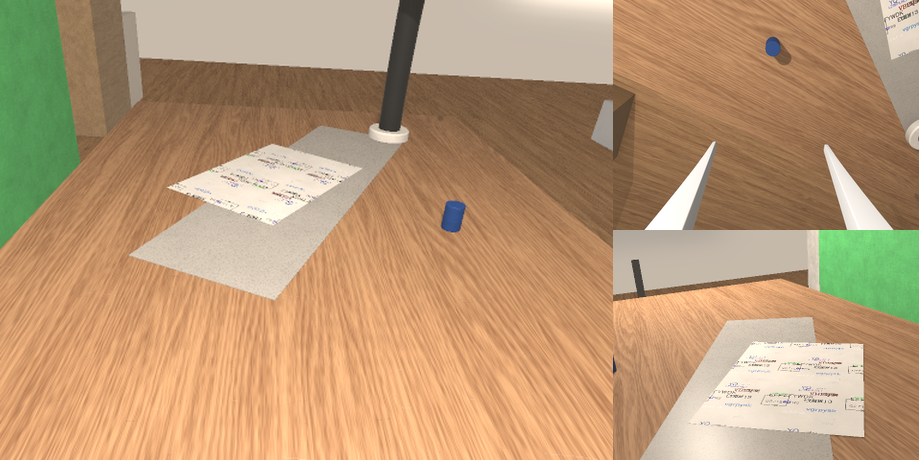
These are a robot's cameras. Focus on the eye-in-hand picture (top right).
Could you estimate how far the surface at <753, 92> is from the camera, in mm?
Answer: 518
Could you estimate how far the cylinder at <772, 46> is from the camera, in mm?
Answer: 424
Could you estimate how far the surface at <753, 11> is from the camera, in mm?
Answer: 430
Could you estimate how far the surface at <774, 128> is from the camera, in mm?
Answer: 567
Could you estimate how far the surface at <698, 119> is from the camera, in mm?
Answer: 1279
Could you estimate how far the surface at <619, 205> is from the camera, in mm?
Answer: 1686
